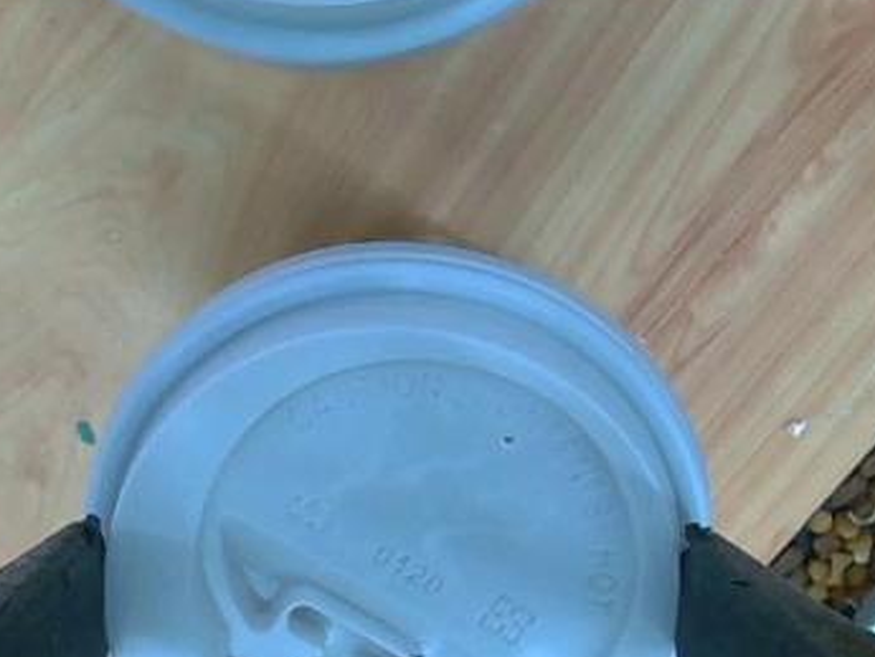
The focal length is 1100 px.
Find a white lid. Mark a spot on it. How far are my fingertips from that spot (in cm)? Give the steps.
Where the fingertips would meet: pixel (395, 553), depth ≈ 14.9 cm
White lid: pixel (396, 500), depth ≈ 14.6 cm
Ahead = object depth - fingertip depth = 14.6 - 14.9 = -0.3 cm
Right of the fingertips ≈ 0.0 cm
Down from the fingertips ≈ -0.7 cm
Straight-line distance = √(ahead² + right² + down²) = √((-0.3)² + 0.0² + (-0.7)²) = 0.8 cm
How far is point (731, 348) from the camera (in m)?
0.251
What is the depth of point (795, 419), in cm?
25.8
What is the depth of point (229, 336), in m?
0.145
